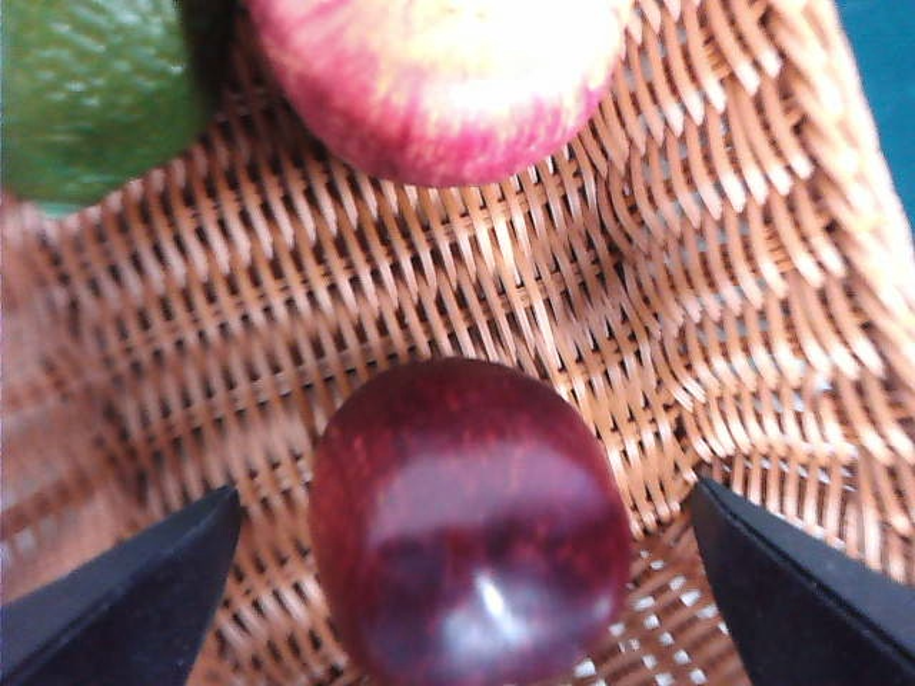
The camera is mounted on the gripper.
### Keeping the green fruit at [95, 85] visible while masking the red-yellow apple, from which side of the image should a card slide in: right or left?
right

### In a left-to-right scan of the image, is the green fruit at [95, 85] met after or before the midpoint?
before

